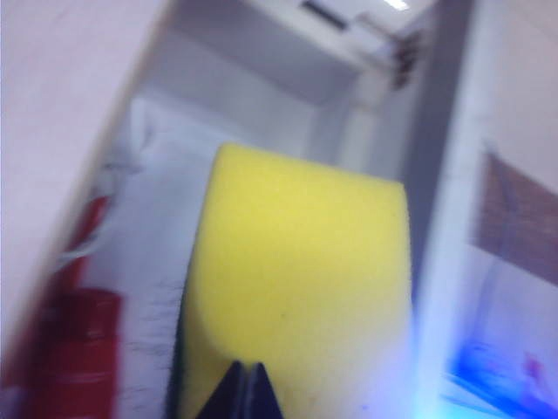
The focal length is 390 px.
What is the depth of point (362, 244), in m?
0.122
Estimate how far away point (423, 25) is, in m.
0.253
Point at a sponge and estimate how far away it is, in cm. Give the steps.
Location: (296, 280)
Edge pixels: (187, 278), (408, 324)
Size in the image = √((408 - 187)² + (324 - 278)²) = 226 px
Real size ≈ 6.5 cm
Depth = focal length × real size / size in the image = 390 × 6.5 / 226 = 11.2 cm
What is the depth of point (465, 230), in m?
0.177
